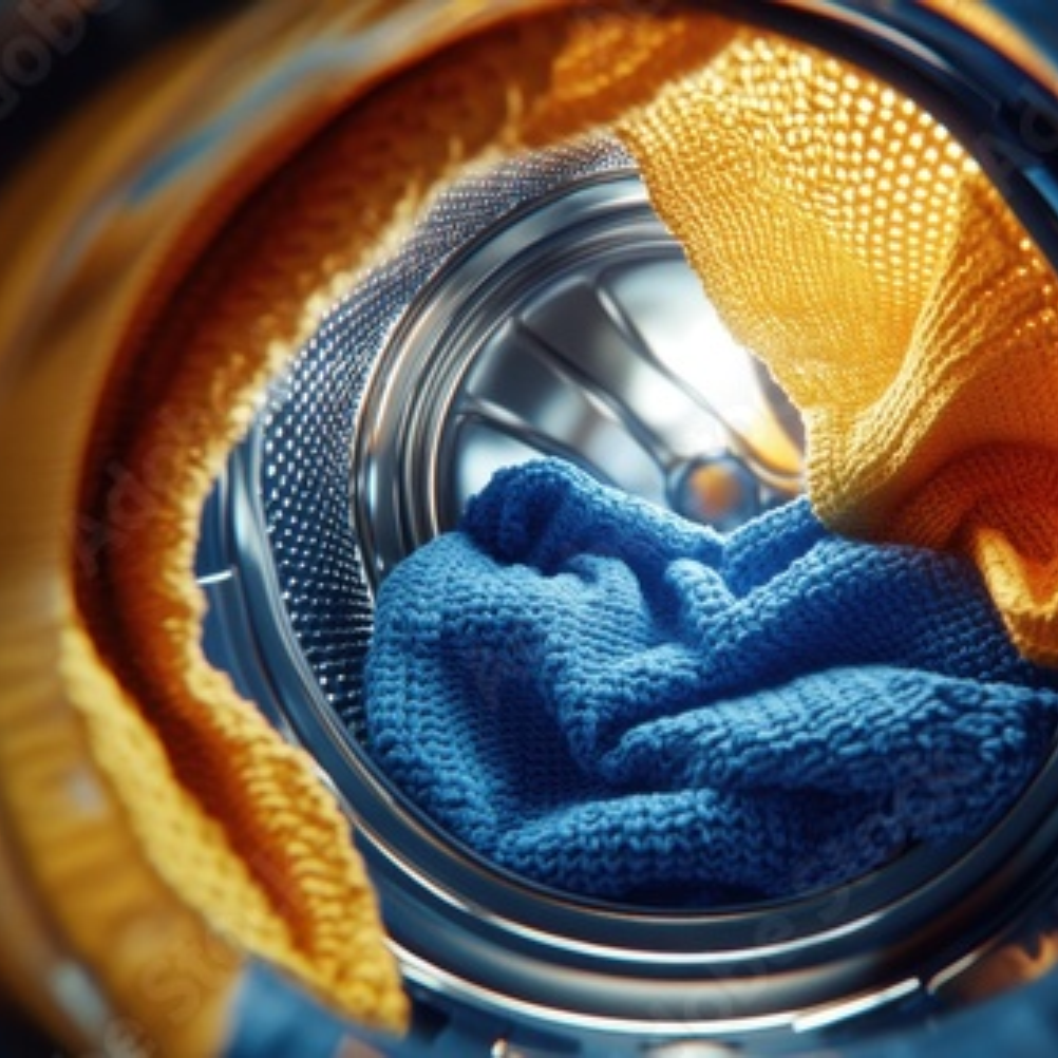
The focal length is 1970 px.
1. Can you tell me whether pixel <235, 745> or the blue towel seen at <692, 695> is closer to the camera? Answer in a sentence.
In this photo, of pixel <235, 745> and the blue towel seen at <692, 695>, the one closer to the camera is pixel <235, 745>.
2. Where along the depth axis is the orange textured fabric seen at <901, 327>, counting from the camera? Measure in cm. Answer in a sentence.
The distance from the camera to the orange textured fabric seen at <901, 327> is 78.5 centimetres.
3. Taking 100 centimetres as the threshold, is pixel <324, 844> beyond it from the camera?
No
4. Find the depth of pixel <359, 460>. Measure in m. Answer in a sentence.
Measured from the camera, pixel <359, 460> is 0.890 metres away.
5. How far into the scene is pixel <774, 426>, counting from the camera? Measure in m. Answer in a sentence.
The camera is separated from pixel <774, 426> by 0.991 metres.
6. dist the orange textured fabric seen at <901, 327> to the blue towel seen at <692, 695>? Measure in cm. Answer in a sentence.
A string stretched from the orange textured fabric seen at <901, 327> to the blue towel seen at <692, 695> would measure 16.8 centimetres.
